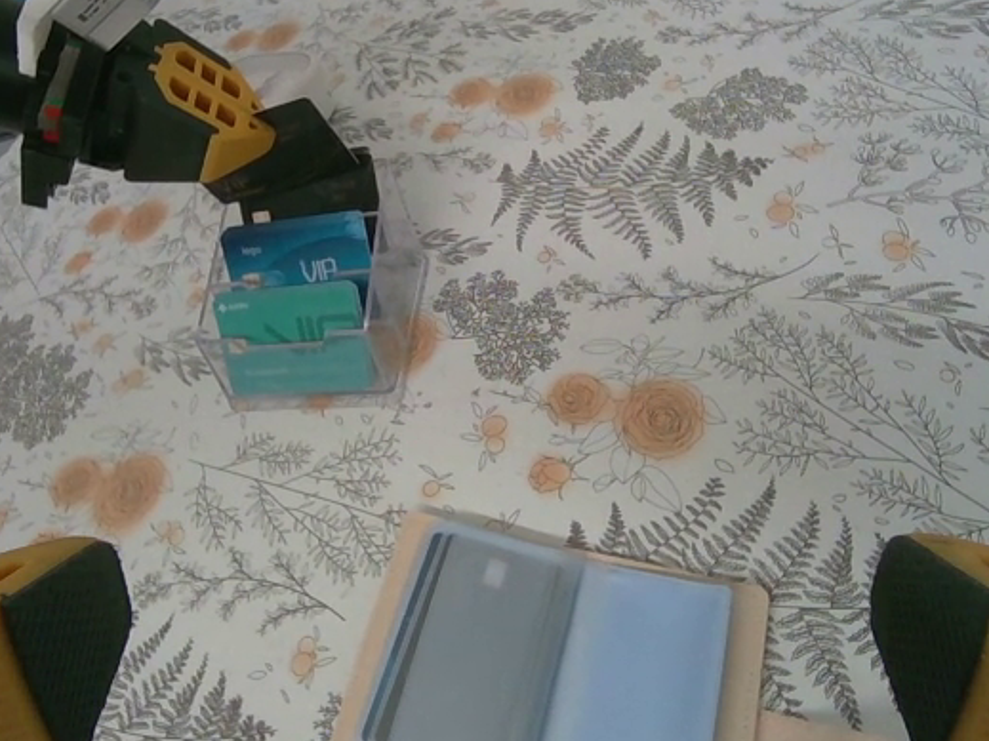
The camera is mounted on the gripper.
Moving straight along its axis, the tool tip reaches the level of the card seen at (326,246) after 0.304 meters.
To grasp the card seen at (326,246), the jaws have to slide left.
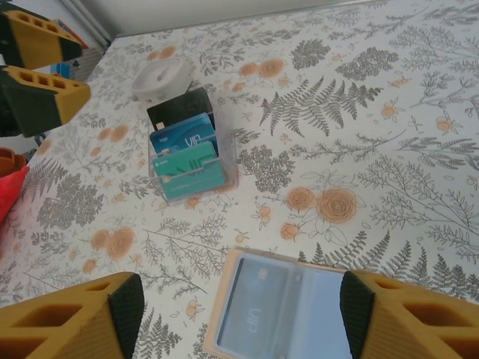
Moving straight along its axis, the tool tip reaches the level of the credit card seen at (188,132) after 0.299 meters.
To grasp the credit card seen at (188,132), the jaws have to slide left.
